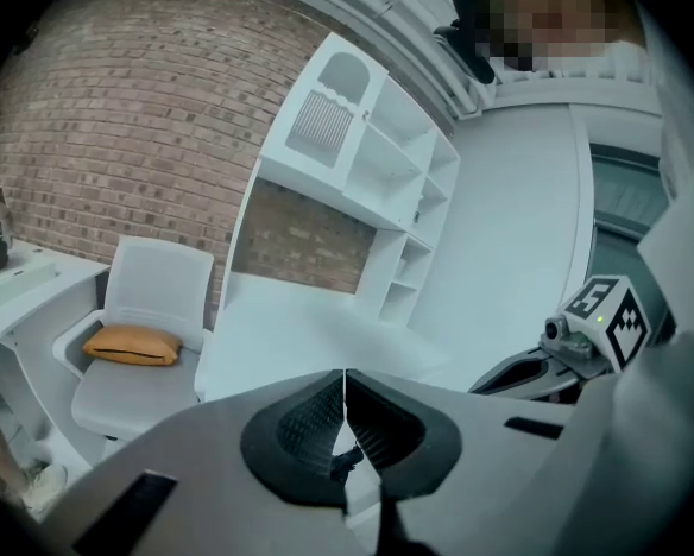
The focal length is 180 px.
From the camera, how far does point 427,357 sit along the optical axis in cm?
72.7

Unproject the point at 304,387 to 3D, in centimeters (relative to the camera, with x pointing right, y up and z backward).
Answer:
(-2.0, -5.3, -7.7)

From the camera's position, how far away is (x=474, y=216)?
1.128 m

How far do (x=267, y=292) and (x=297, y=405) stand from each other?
0.815 meters

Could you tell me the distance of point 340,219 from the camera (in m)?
0.989

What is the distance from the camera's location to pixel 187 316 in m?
0.591

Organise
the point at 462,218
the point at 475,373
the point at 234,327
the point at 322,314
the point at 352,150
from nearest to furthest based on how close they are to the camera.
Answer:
1. the point at 234,327
2. the point at 352,150
3. the point at 322,314
4. the point at 475,373
5. the point at 462,218

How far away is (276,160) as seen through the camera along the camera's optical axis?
18.48 inches

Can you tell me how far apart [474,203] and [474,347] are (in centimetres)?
102.1

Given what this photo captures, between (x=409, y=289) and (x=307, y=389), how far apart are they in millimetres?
1084

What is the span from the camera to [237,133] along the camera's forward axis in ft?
1.968

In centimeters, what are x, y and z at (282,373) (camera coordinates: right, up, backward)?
(-14.8, -21.9, -36.7)

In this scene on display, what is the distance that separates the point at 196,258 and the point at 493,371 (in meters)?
0.942

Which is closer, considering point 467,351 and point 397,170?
point 397,170

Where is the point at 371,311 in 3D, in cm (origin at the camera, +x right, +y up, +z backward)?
(12.9, -18.0, -93.8)

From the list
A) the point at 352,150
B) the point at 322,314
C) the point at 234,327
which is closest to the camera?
the point at 234,327

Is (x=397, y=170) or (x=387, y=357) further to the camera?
(x=397, y=170)

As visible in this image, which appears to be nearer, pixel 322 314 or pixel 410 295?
pixel 322 314

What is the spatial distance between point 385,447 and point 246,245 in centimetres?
88.7

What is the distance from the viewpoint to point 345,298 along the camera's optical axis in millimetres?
1046

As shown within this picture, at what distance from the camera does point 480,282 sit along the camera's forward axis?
1.036m

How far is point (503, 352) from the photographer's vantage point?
0.832m

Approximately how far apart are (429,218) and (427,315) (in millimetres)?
711
